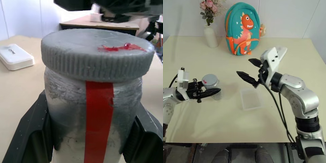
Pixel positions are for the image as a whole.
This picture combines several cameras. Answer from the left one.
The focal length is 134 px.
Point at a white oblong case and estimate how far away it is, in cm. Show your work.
Location: (14, 57)
Endpoints: (0, 59), (29, 53)
Apparent size = √((29 - 0)² + (59 - 53)²) = 30 px
True size ≈ 9.6 cm
Distance from the camera = focal length × true size / apparent size = 134 × 9.6 / 30 = 42.9 cm
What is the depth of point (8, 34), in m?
0.731
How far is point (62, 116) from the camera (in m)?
0.059
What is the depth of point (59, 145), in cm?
6.8
